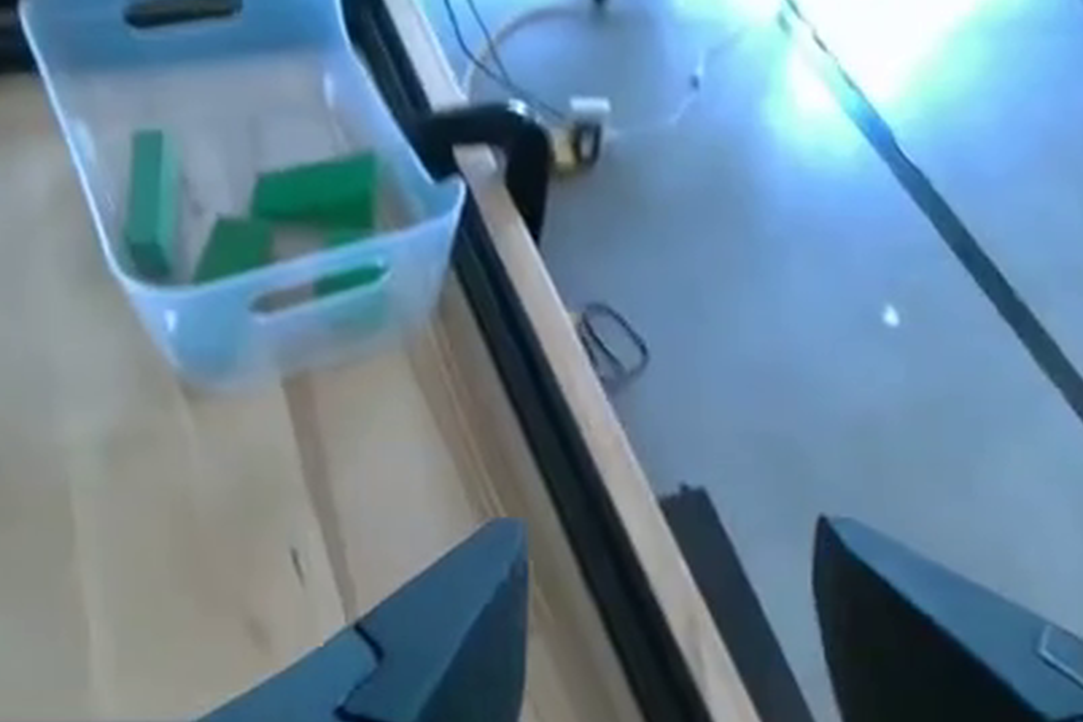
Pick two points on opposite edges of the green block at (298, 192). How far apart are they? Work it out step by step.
Physical span ≈ 6.1 cm
Opposite edges: (254, 192), (375, 192)
Span in the image = 375 - 254 = 121 px
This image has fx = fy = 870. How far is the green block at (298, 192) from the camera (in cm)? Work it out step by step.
Distance from the camera = focal length * physical span / span in the image = 870 * 6.1 / 121 = 43.9 cm
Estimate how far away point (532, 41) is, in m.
2.016
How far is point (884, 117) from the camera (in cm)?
212.7
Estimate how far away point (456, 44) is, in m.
1.954
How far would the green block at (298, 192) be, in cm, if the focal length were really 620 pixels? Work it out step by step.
Distance from the camera = focal length * physical span / span in the image = 620 * 6.1 / 121 = 31.3 cm
